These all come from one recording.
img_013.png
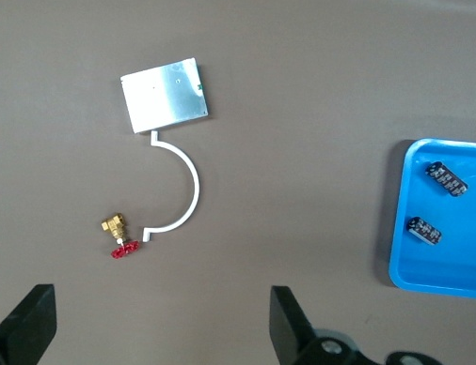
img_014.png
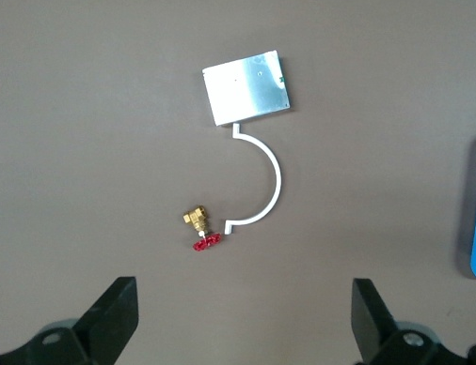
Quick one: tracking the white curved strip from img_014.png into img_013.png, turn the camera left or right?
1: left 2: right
1

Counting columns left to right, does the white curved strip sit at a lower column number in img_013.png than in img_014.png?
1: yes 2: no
1

